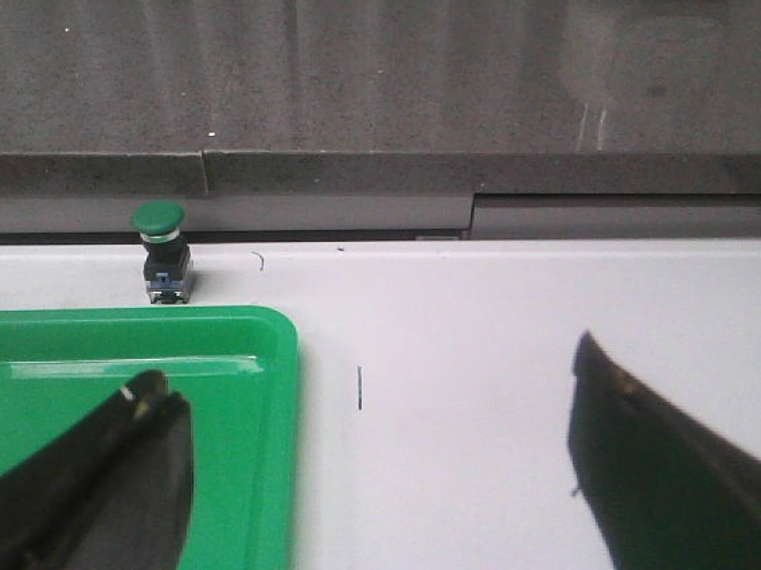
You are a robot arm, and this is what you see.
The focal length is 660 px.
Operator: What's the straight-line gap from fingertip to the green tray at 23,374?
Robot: approximately 42.3cm
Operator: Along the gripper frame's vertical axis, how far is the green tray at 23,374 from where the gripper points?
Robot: down: 18.3cm
